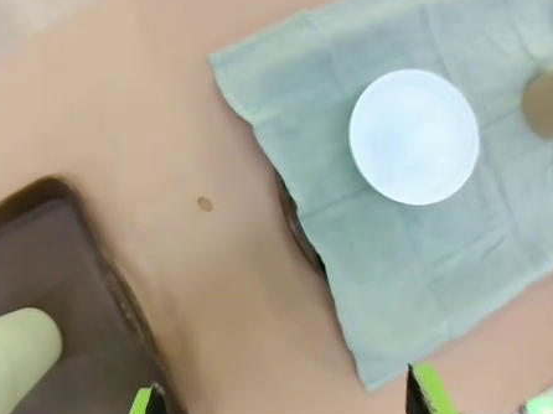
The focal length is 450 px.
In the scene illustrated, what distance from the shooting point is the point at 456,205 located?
44.1cm

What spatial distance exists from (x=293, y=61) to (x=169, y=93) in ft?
0.396

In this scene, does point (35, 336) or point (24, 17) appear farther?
point (24, 17)

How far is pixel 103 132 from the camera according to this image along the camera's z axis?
0.404m

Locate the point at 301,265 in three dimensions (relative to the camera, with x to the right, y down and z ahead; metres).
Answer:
(0.025, 0.057, 0.434)

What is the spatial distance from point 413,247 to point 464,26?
24.5 cm

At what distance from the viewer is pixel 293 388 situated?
0.438 metres

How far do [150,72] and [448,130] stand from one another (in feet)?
0.936

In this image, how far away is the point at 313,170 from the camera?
41.6 centimetres

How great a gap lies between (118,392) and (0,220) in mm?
210

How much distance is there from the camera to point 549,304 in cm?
47.8

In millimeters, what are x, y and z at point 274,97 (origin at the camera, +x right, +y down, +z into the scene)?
(-1, -100, 404)

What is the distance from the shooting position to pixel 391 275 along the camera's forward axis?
432mm

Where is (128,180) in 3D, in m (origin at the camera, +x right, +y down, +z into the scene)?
(-0.140, -0.026, 0.409)

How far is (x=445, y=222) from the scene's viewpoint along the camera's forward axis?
44.0cm

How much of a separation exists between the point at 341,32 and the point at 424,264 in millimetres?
242

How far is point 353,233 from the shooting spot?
1.388 ft

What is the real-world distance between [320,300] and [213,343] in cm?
11.4

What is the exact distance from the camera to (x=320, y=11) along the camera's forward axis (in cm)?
41.9

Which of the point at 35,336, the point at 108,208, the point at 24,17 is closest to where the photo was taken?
the point at 35,336

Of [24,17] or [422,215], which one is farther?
[24,17]

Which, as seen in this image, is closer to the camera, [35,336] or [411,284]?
[35,336]

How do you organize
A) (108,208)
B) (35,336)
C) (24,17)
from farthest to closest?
1. (24,17)
2. (108,208)
3. (35,336)
